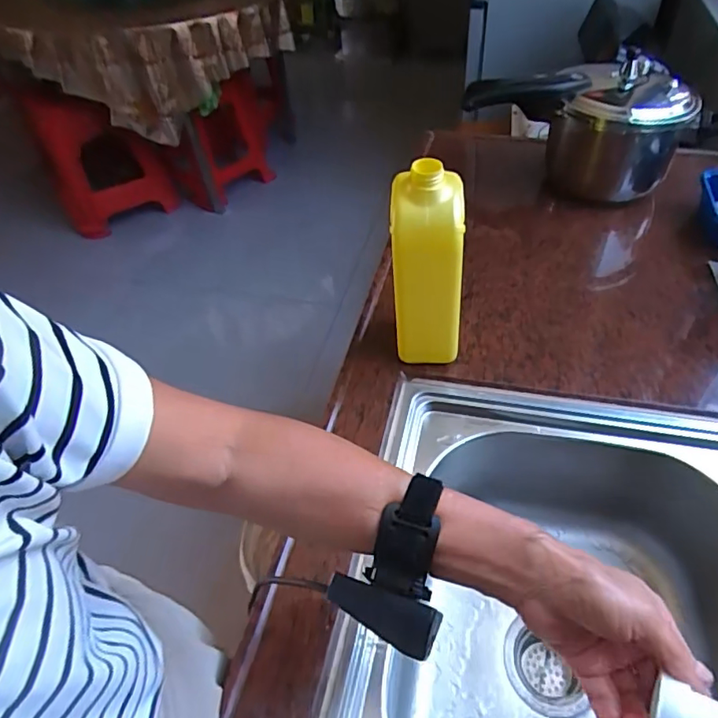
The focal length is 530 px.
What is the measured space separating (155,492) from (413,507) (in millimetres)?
151

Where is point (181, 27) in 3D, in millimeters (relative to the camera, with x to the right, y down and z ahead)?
(-555, -1057, 1704)

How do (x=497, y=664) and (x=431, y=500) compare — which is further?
(x=497, y=664)

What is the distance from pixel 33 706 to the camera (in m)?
0.229

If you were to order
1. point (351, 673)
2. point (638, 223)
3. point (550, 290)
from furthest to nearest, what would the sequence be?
point (638, 223)
point (550, 290)
point (351, 673)

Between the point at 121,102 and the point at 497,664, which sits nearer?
the point at 497,664

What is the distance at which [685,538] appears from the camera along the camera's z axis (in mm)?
628

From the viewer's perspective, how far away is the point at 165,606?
45.2cm

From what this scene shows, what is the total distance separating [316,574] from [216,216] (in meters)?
2.466

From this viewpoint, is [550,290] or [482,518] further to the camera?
[550,290]

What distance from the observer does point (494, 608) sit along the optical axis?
2.164 ft

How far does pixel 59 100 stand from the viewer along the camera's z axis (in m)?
2.056

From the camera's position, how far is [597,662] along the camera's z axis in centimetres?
32.4

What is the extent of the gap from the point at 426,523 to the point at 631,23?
177.5 cm

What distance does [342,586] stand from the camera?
35.0 cm

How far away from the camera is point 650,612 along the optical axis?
0.949 ft

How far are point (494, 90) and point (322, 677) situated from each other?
72.0cm

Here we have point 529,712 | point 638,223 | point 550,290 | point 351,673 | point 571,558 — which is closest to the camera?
point 571,558

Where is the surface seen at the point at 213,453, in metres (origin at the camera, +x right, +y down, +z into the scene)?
(-0.082, 0.054, 0.325)

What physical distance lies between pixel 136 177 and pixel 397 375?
1.960 m

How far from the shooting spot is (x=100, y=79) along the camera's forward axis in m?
1.872

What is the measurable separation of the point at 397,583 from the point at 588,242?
2.016 feet

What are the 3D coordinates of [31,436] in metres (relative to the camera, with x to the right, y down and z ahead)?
(-0.132, 0.031, 0.235)
